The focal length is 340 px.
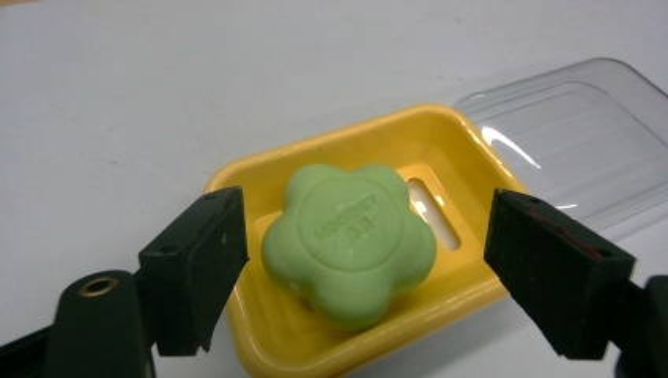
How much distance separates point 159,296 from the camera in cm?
6.8

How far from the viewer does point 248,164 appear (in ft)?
0.767
